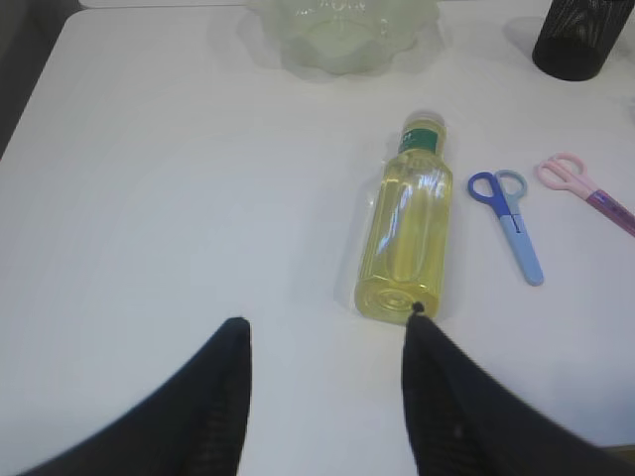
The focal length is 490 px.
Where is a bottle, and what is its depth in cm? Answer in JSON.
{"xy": [402, 262], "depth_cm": 35.4}
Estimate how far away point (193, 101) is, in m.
0.55
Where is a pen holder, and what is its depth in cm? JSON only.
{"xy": [580, 29], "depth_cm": 52.4}
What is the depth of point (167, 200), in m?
0.46
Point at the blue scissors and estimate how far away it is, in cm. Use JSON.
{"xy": [503, 202], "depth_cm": 44.7}
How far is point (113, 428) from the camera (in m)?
0.07
